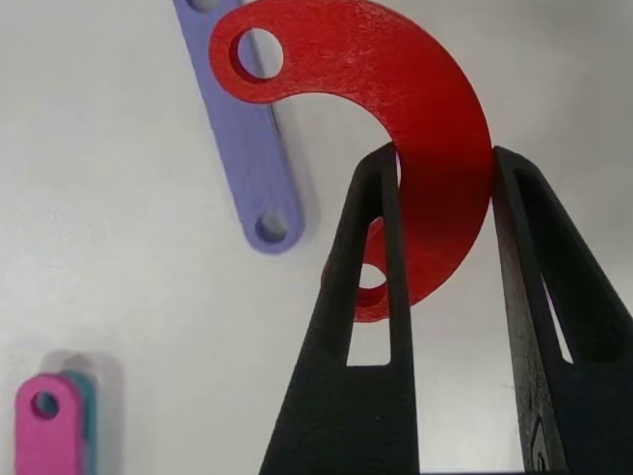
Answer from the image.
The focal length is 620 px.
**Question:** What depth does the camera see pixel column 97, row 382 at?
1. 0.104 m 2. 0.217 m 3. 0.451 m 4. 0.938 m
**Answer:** 2

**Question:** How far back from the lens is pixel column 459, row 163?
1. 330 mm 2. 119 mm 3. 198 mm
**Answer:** 2

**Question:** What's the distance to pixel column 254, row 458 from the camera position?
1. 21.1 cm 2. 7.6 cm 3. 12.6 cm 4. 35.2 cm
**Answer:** 1

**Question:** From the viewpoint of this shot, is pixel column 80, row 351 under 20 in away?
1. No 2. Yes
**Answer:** 2

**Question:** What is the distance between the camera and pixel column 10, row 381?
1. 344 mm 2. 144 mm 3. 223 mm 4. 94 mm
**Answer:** 3

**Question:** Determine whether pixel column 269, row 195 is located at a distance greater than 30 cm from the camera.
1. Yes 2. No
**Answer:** 2

